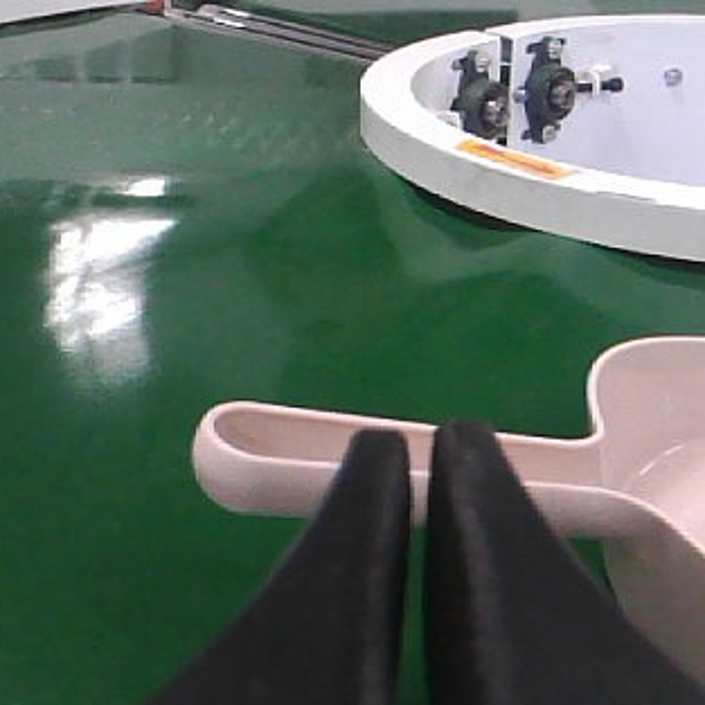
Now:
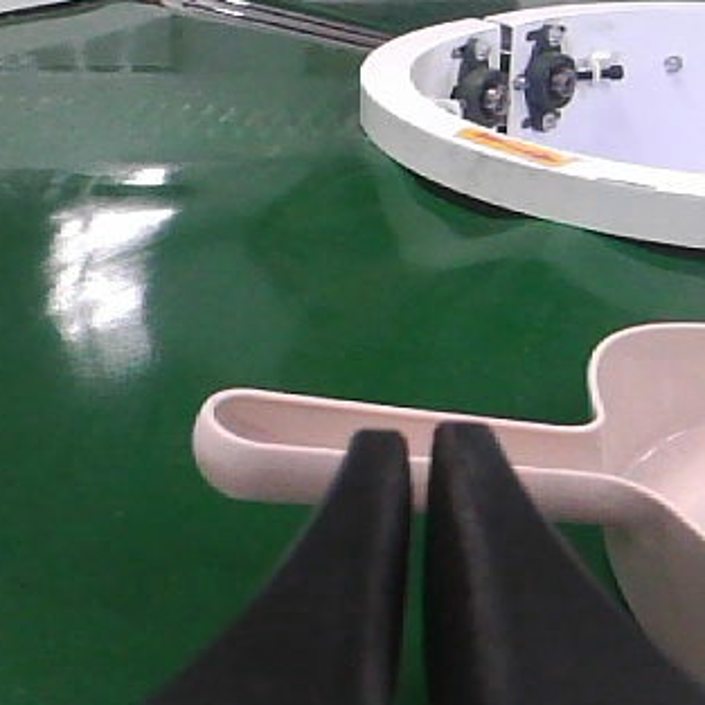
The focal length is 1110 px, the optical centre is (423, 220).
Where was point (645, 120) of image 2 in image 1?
[644, 133]
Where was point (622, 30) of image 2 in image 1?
[622, 42]
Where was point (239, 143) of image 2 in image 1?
[239, 154]
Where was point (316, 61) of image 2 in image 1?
[316, 73]
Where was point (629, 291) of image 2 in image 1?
[628, 304]
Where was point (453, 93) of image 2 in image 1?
[453, 105]
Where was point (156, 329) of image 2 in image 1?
[155, 341]
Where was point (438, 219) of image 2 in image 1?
[437, 231]
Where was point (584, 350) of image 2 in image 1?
[584, 363]
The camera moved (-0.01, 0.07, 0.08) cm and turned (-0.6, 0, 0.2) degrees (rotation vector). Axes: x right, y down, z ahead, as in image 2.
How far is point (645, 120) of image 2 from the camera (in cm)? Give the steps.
Same point in image 1: (644, 133)
Lens distortion: small
Without the rotation = (644, 133) rotated by (0.6, 0, -0.2) degrees = (644, 121)
Shift in x = 644 - 645 = -1 px, too small to triangulate
Depth by eye ~ 115.6 cm
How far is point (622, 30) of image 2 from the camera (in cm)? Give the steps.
Same point in image 1: (622, 42)
Lens distortion: small
Without the rotation = (622, 42) rotated by (0.6, 0, -0.2) degrees = (622, 29)
Shift in y = 29 - 30 = -1 px, too small to triangulate
Depth by eye ~ 113.5 cm
